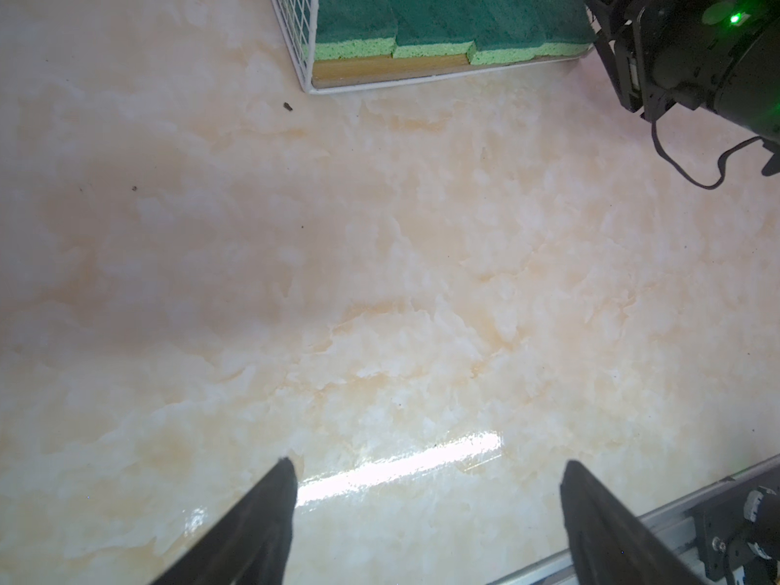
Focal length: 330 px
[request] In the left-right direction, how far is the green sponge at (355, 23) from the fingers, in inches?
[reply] left by 2.0 inches
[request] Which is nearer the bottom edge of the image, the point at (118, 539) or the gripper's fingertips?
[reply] the point at (118, 539)
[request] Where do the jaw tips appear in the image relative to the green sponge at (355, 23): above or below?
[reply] below
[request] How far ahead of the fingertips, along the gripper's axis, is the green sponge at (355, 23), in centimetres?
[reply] about 21.5 centimetres
